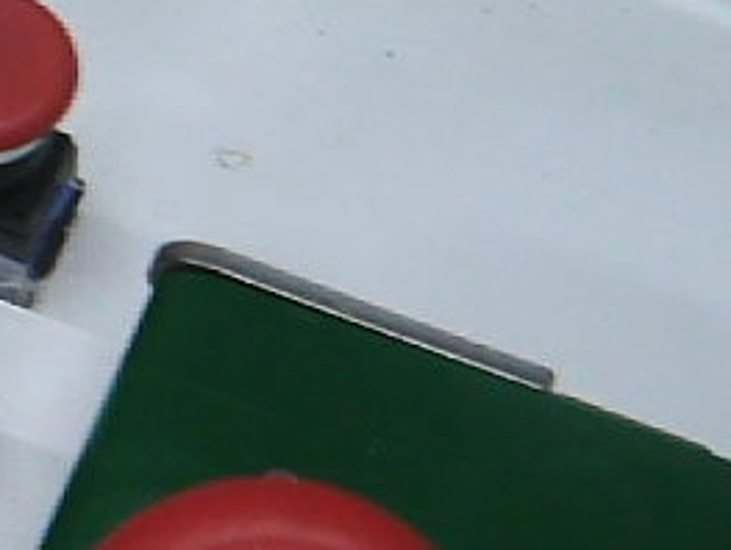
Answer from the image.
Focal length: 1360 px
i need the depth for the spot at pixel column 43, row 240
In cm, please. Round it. 30
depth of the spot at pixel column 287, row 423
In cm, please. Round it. 25
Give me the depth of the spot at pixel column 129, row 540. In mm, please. 108
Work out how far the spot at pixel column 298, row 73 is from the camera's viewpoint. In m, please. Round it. 0.37
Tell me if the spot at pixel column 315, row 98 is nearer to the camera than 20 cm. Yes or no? no
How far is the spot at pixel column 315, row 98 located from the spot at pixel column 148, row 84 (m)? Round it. 0.04
